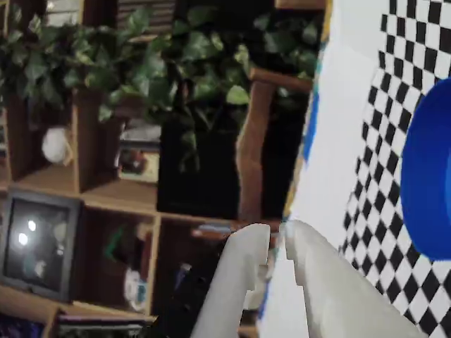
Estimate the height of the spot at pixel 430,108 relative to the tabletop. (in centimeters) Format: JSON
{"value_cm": 3.6}

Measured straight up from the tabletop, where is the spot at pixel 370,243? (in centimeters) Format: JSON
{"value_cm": 0.0}

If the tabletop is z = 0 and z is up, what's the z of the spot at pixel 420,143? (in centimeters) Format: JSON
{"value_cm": 3.3}

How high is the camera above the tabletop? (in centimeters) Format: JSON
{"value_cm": 17.4}

